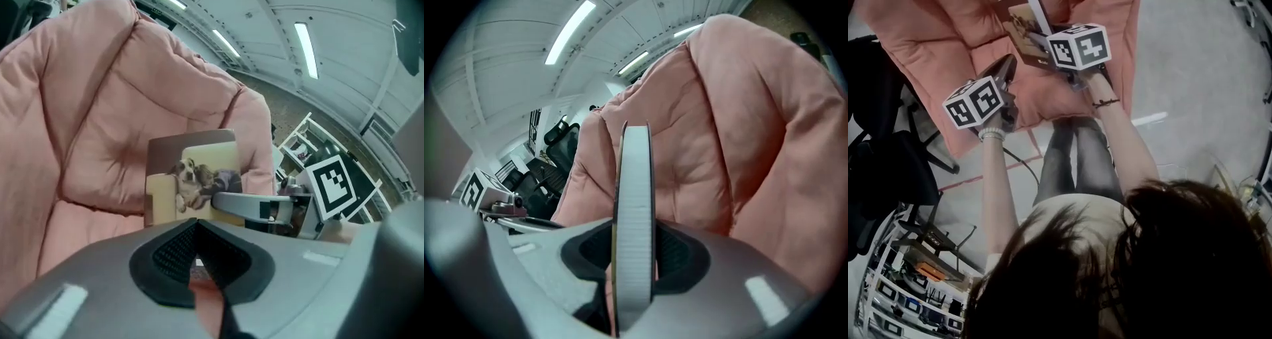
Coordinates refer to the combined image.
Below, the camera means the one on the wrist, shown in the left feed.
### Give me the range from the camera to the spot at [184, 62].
Depth: 22.2 centimeters.

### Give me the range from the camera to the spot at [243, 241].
Depth: 7.1 centimeters.

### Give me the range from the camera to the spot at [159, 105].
Depth: 25.9 centimeters.

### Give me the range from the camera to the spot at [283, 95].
Depth: 324.5 centimeters.

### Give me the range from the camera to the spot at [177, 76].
Depth: 23.3 centimeters.

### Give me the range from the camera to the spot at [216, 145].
Depth: 19.1 centimeters.

